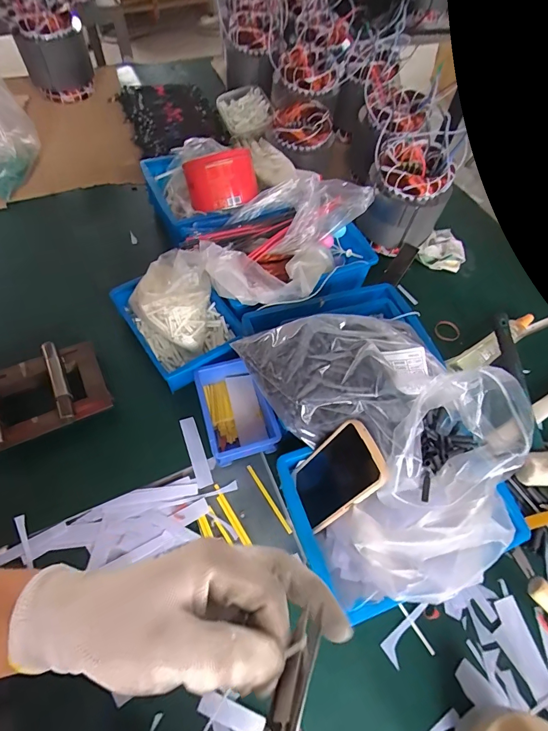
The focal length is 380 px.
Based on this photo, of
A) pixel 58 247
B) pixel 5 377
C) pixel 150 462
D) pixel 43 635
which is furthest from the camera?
pixel 58 247

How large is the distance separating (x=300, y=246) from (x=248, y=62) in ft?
2.147

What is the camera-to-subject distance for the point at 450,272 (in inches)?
31.71

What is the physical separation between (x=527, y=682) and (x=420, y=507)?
0.848 feet

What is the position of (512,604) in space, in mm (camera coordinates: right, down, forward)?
(322, 322, 512)

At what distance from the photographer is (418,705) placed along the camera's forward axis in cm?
45.0

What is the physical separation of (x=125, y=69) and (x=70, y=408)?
1.105m

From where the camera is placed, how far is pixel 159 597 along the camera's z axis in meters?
0.186

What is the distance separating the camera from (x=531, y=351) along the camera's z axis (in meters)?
0.708

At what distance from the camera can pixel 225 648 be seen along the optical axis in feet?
0.573

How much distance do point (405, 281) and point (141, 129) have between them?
73.1cm

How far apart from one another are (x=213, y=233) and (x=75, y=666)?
0.616 m

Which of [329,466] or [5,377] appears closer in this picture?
[329,466]

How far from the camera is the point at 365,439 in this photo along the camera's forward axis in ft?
1.394

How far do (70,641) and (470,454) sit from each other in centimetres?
45.4

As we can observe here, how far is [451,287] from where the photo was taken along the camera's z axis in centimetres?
79.0

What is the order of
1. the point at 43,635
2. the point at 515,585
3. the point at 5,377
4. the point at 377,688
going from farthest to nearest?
the point at 5,377
the point at 515,585
the point at 377,688
the point at 43,635

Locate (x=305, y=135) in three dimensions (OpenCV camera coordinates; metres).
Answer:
(0.067, -0.497, 0.819)

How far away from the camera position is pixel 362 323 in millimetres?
505

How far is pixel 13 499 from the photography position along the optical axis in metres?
0.644

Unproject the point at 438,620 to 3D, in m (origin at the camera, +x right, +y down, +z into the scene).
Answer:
(0.213, 0.329, 0.490)

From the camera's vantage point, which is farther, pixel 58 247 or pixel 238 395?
pixel 58 247

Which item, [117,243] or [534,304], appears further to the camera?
[117,243]
